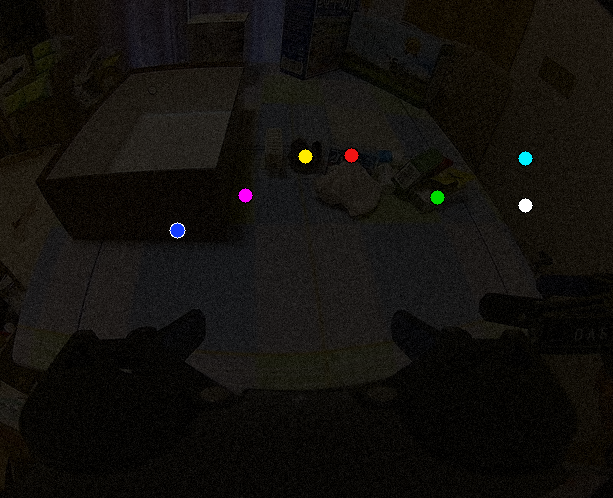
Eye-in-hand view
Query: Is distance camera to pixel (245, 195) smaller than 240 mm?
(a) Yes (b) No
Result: b
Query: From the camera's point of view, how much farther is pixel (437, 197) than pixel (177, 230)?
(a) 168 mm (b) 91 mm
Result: b
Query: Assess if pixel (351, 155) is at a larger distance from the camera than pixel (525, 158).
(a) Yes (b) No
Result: b
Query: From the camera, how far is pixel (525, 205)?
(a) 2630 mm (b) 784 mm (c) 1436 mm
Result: b
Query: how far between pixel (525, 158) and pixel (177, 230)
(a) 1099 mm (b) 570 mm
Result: a
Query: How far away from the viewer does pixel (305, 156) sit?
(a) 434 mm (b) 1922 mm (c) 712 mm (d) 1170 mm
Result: a
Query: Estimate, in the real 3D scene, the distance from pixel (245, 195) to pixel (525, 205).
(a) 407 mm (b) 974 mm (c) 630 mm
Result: b
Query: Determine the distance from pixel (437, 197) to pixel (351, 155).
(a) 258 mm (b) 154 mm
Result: b
